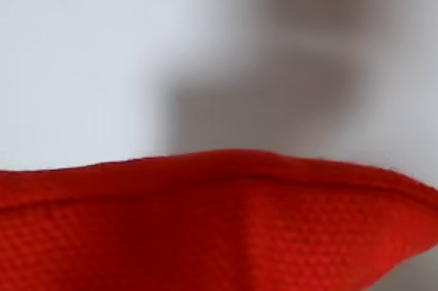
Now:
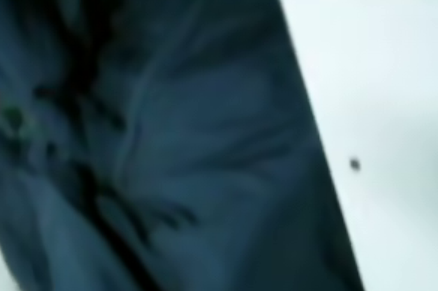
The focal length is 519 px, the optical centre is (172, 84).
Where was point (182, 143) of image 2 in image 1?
out of view
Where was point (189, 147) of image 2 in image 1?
out of view
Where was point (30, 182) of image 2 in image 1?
out of view
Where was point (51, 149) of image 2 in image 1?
out of view
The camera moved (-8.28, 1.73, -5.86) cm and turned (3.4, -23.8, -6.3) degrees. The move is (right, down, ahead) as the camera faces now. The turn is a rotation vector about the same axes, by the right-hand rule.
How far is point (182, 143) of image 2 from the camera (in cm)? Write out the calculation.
Match in image 1: out of view, so can't triangulate
Depth by eye ≈ 48.0 cm
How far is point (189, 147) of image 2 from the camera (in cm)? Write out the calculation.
Match in image 1: out of view, so can't triangulate
Depth by eye ≈ 47.5 cm
